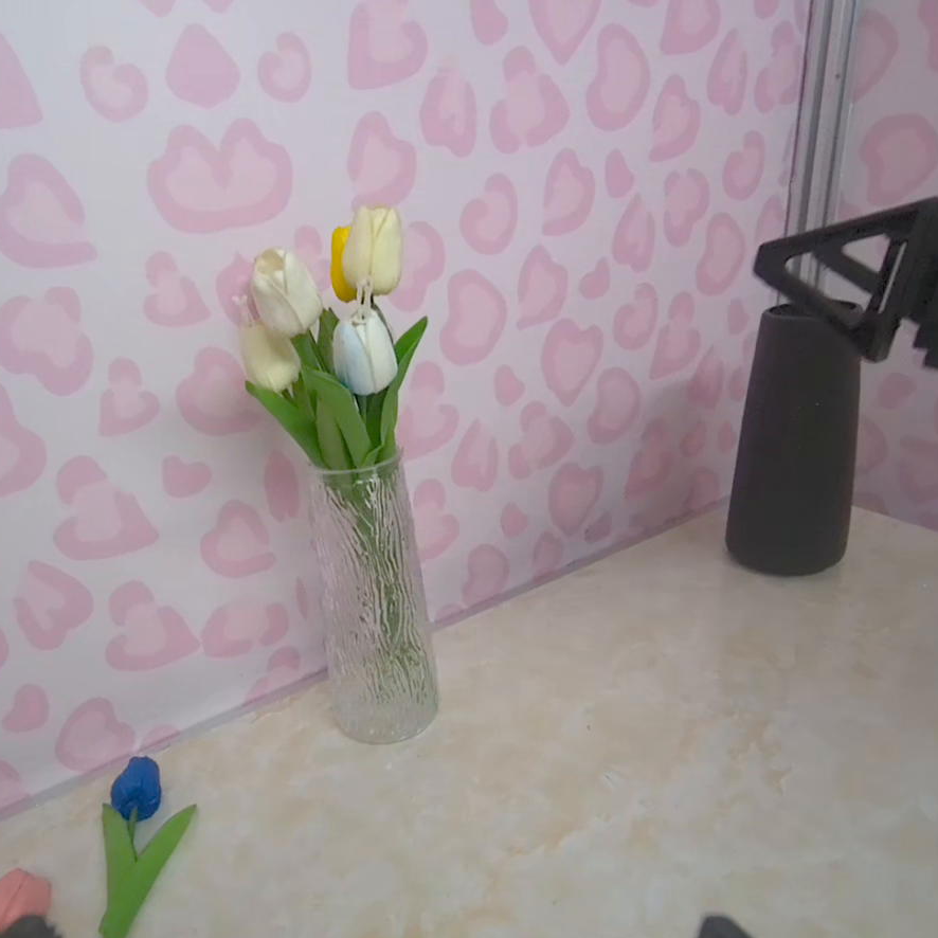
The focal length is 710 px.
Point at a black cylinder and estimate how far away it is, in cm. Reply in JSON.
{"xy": [797, 442], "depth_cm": 59.7}
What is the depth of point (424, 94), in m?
0.54
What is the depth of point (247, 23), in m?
0.47
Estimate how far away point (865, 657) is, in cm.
53.8
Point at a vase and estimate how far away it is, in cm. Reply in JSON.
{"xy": [360, 512], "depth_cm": 46.6}
